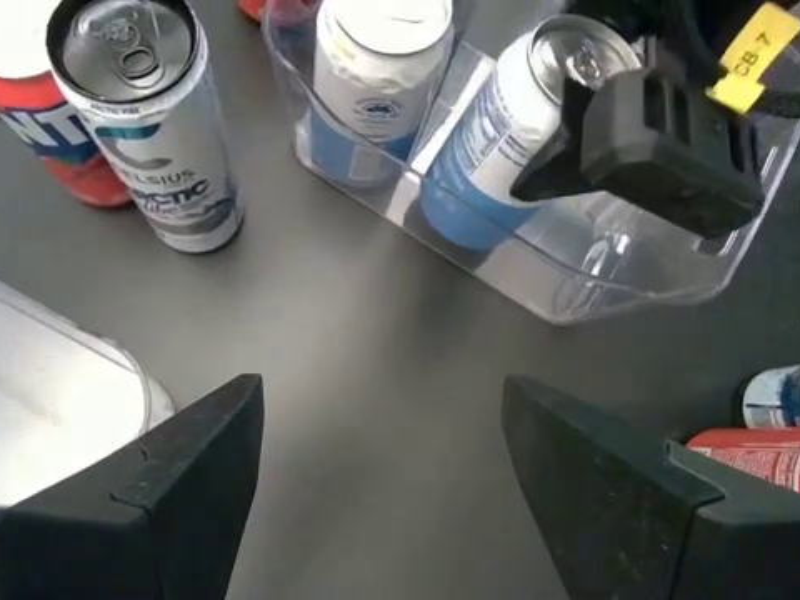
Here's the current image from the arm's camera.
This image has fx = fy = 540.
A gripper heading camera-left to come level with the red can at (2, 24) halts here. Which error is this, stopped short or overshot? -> stopped short
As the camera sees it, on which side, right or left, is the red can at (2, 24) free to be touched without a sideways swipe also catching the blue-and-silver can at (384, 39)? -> left
